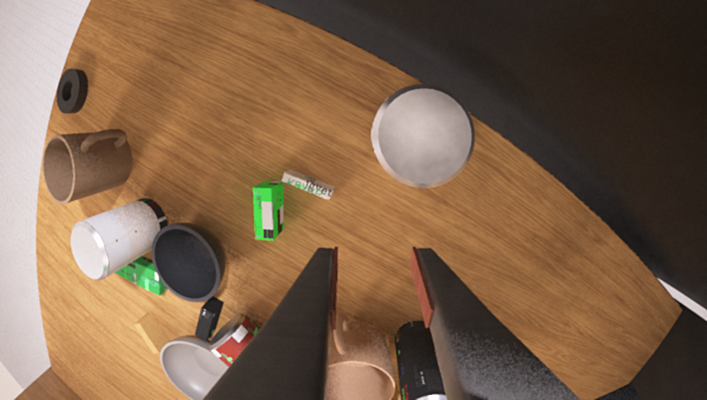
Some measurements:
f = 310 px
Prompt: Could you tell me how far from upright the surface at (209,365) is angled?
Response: 90°

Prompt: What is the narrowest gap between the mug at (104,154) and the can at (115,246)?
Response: 0.032 meters

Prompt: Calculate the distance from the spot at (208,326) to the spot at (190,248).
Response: 0.102 meters

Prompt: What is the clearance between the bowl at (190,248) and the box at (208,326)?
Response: 0.022 meters

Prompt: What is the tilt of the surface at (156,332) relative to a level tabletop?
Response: 90°

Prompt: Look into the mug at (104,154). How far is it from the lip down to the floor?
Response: 0.096 meters

